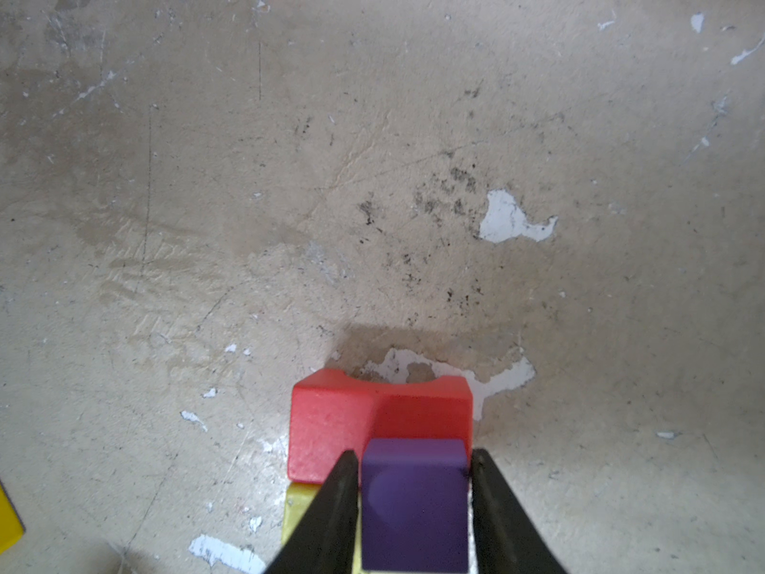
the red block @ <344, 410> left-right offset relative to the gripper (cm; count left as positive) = +2.1
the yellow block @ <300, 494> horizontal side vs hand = left
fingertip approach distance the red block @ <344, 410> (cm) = 1.6
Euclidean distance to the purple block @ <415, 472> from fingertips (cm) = 0.6
